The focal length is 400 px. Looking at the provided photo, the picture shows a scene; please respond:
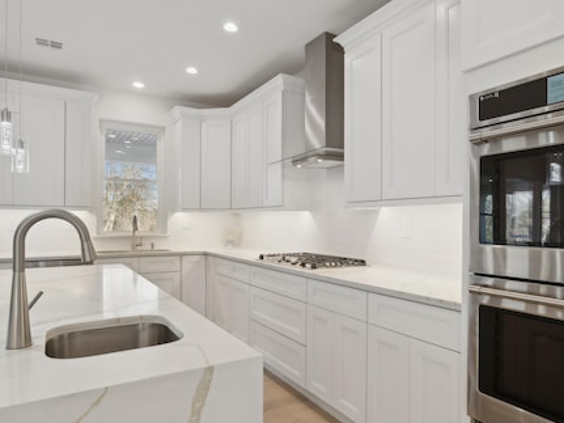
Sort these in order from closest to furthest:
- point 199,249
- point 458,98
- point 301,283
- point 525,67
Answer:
1. point 525,67
2. point 458,98
3. point 301,283
4. point 199,249

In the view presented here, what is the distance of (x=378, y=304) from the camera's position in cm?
214

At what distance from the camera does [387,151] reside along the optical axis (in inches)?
96.1

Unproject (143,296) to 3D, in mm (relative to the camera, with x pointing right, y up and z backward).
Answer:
(-619, -384, -1854)

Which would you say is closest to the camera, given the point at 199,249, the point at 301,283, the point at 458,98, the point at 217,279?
the point at 458,98

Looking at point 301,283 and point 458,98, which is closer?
point 458,98

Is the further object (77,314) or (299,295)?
(299,295)

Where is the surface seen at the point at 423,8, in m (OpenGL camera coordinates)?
(0.80, 1.15, -2.20)

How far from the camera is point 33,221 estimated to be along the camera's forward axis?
1.16m

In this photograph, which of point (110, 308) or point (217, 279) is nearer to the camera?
point (110, 308)

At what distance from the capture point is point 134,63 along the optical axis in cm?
408

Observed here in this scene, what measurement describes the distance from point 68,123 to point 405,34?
3.67 m

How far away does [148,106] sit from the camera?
514 centimetres

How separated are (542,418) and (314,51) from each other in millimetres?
2896

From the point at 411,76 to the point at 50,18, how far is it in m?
2.79

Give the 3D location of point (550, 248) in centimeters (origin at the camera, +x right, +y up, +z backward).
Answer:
(90, -12, -126)

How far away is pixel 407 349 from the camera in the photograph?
1.94 metres

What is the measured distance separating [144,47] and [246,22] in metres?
1.10

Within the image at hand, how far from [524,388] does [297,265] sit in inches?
73.3

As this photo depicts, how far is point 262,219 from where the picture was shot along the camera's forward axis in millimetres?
4918

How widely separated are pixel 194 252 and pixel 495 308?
12.4ft

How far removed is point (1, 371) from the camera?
995 mm

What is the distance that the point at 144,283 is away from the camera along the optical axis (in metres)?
2.20
